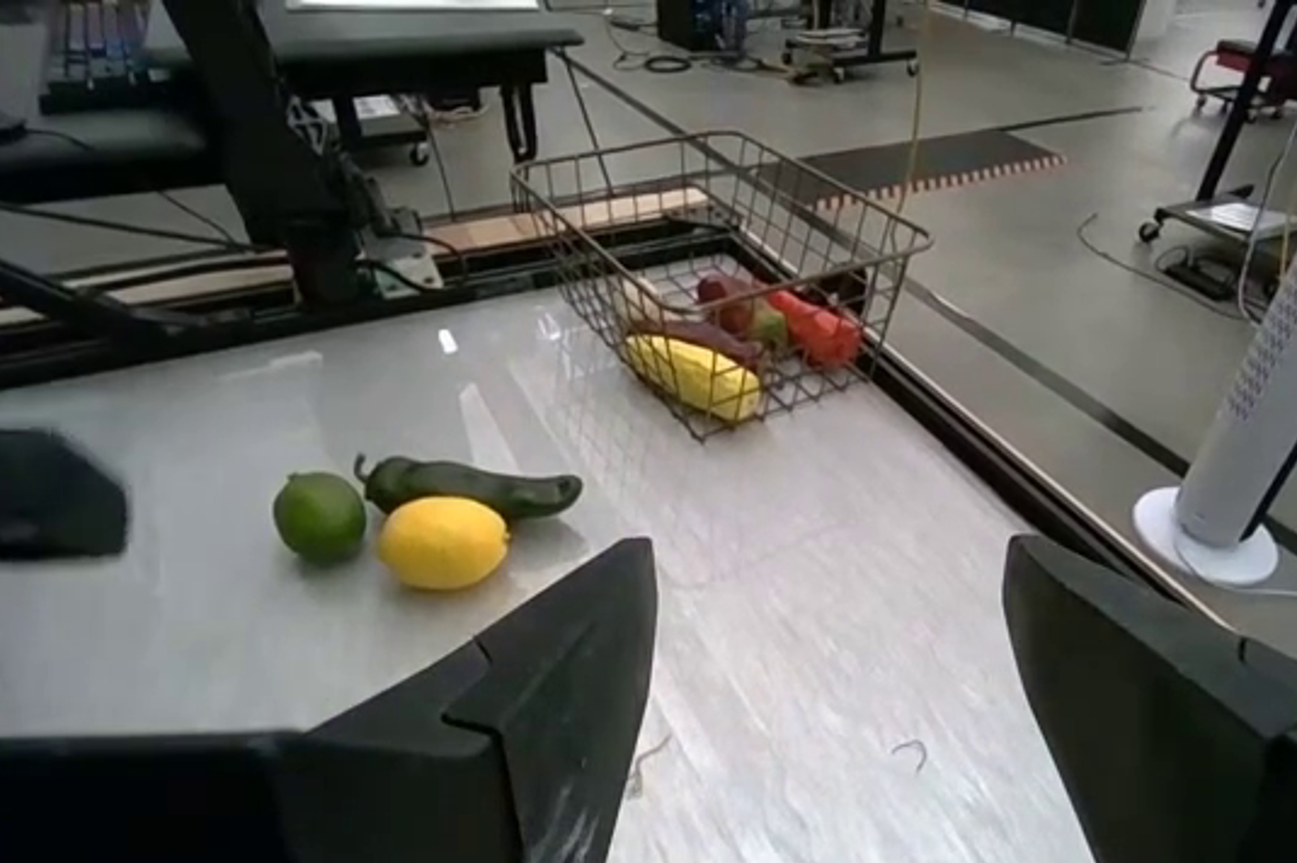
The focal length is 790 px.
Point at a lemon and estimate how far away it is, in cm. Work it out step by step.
Position in the image: (440, 546)
Edge pixels: (376, 543), (507, 543)
Apparent size = 507 - 376 = 131 px
Physical size ~ 7.0 cm
Depth = focal length * physical size / apparent size = 790 * 7.0 / 131 = 42.2 cm
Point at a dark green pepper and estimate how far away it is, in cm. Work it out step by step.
Position in the image: (471, 488)
Edge pixels: (359, 482), (577, 498)
Apparent size = sqrt((577 - 359)**2 + (498 - 482)**2) = 219 px
Physical size ~ 13.1 cm
Depth = focal length * physical size / apparent size = 790 * 13.1 / 219 = 47.3 cm
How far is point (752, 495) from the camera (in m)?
0.525
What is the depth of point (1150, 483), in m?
1.838
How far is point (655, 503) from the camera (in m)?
0.517
